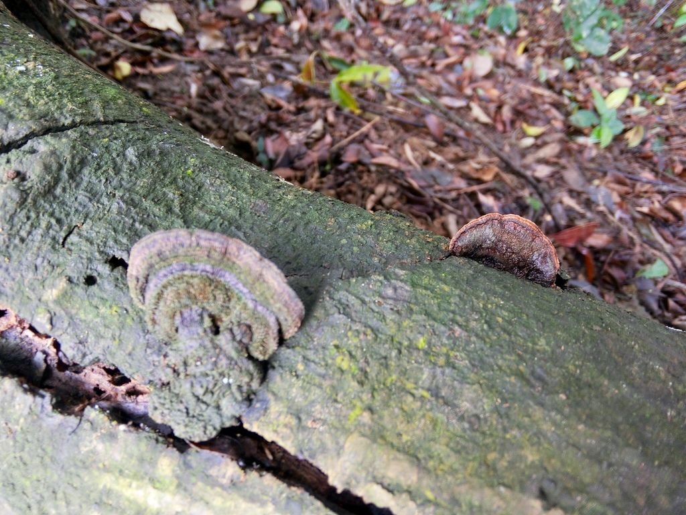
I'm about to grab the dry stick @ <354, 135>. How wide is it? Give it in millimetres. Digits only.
4

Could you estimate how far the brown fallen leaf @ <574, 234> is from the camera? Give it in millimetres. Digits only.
544

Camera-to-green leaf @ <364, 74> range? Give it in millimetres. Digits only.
626

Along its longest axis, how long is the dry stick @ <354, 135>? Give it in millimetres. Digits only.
54

